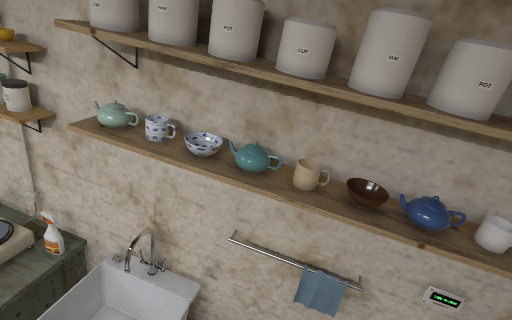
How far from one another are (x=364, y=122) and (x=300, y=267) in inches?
25.81

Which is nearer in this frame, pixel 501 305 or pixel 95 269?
pixel 501 305

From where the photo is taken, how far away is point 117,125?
3.553 ft

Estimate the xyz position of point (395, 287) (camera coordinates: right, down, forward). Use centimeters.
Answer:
(58.6, 53.6, 119.3)

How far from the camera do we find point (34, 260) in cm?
154.5

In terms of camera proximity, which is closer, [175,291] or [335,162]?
[335,162]

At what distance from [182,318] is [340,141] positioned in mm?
1138

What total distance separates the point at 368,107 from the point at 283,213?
1.810ft

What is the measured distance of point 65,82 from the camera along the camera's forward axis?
131.1cm

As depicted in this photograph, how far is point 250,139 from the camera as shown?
1.134m

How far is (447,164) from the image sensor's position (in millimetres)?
946

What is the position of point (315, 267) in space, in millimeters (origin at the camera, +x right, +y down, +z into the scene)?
(268, 485, 1282)

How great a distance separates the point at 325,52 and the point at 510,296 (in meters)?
1.138

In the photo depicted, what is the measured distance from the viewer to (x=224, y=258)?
1.436 metres

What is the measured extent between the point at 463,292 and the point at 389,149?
664 millimetres

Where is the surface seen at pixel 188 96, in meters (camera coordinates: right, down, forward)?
(-0.272, -0.256, 1.144)

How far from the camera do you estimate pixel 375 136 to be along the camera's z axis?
0.982 m

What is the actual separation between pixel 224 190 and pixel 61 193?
104.8 centimetres

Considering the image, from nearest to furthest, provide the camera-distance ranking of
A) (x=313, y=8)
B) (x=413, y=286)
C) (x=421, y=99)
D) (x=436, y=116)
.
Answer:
(x=436, y=116) → (x=421, y=99) → (x=313, y=8) → (x=413, y=286)

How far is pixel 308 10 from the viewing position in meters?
0.897

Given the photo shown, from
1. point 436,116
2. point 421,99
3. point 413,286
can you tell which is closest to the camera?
point 436,116

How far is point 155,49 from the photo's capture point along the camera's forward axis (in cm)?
83.6

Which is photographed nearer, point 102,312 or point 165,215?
point 165,215
